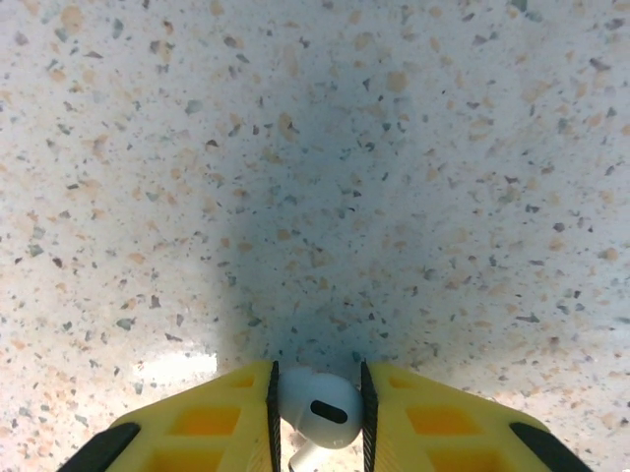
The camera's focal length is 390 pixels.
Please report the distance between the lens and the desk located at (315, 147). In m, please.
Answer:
0.082
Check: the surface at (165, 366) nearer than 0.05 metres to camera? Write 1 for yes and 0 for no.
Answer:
0
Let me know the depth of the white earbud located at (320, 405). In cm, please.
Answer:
8.2
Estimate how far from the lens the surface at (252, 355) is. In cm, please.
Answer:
9.5
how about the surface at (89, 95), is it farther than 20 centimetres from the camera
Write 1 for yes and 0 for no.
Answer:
0
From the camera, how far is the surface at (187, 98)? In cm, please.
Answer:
8.0
